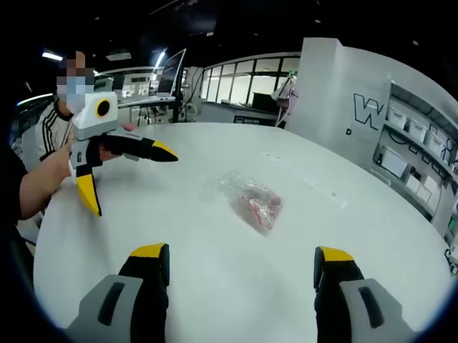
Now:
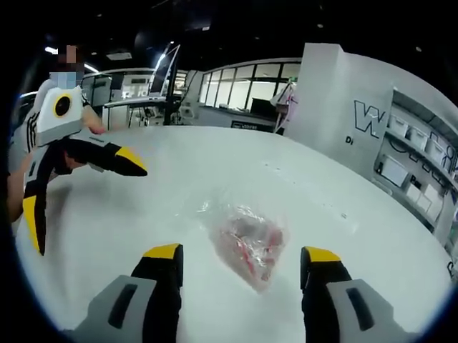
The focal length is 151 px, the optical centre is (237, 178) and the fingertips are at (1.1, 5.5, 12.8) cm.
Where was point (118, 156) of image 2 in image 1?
[154, 146]
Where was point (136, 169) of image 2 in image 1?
[169, 156]
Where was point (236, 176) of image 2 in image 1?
[244, 163]
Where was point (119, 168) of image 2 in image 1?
[154, 157]
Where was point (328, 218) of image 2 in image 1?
[327, 204]
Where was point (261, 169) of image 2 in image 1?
[264, 159]
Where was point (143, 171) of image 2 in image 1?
[175, 157]
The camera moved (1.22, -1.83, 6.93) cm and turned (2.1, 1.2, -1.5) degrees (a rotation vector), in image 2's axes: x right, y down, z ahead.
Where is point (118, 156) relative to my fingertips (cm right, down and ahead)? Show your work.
Match in image 1: (154, 146)
Lens distortion: too large to triangulate
Estimated depth ≈ 13.9 cm
Right of the camera ≈ -14.2 cm
Down from the camera ≈ -2.7 cm
Offset = (right, down, depth) - fingertips = (-14.2, -2.7, 13.9) - (1.1, 5.5, 12.8) = (-15.3, -8.2, 1.1) cm
Would closing now pinch that exact spot? no
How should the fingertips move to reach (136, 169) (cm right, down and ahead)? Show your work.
Match in image 1: (169, 156)
Lens distortion: too large to triangulate
Estimated depth ≈ 14.9 cm
Right of the camera ≈ -11.8 cm
Down from the camera ≈ -1.0 cm
Offset = (right, down, depth) - fingertips = (-11.8, -1.0, 14.9) - (1.1, 5.5, 12.8) = (-12.9, -6.5, 2.1) cm
Would closing now pinch that exact spot? no
